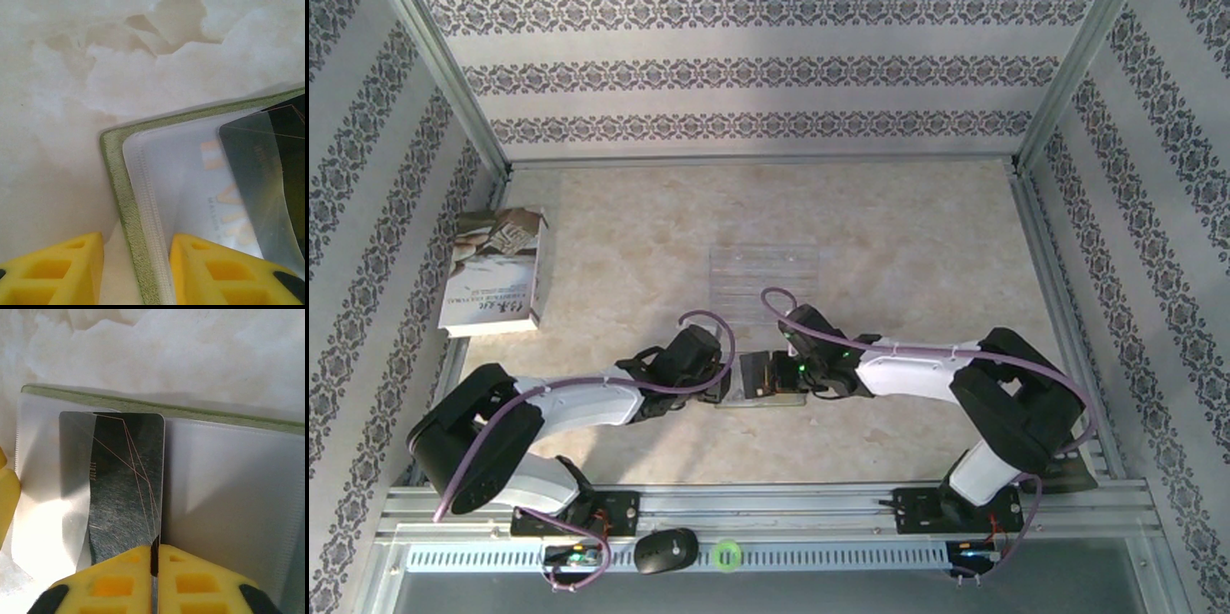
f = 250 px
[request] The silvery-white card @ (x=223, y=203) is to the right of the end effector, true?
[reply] yes
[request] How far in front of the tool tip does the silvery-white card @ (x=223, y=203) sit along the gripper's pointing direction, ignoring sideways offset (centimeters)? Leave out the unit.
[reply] 1.7
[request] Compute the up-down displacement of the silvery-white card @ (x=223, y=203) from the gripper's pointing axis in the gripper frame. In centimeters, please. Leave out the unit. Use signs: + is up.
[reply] 0.7
